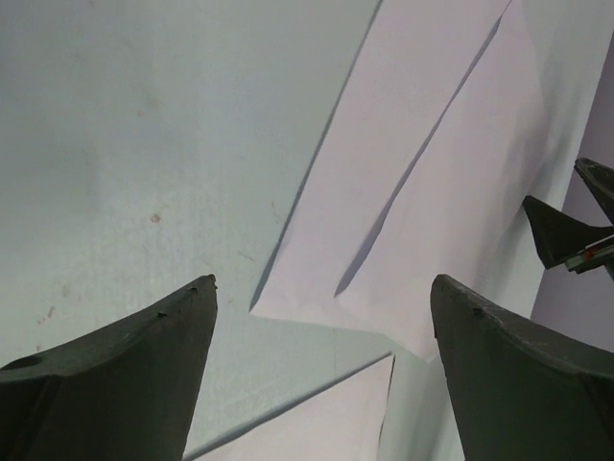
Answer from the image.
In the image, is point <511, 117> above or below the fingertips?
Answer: Above.
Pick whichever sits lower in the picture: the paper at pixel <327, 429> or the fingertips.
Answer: The paper at pixel <327, 429>.
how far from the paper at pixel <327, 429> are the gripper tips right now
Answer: 23.7 cm.
